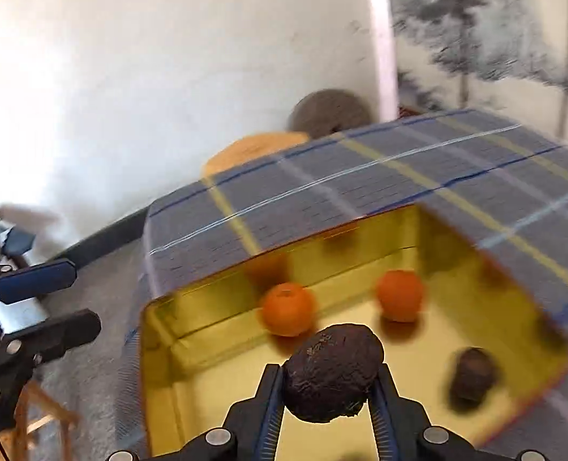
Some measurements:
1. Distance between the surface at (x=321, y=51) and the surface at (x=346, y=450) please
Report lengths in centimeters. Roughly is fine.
175 centimetres
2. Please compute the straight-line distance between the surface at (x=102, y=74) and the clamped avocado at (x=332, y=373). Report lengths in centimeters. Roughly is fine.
167 centimetres
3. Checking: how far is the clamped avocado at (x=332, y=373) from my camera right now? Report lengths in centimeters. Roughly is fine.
10 centimetres
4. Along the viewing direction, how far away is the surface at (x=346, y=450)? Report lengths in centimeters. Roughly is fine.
16 centimetres
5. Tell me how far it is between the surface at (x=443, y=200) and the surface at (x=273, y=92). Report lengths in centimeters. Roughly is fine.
145 centimetres
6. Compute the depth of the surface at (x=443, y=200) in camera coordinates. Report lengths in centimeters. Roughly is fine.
33 centimetres
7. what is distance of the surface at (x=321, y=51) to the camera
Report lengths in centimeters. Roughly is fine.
154 centimetres
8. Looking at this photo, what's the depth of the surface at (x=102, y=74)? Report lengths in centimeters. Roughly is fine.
127 centimetres
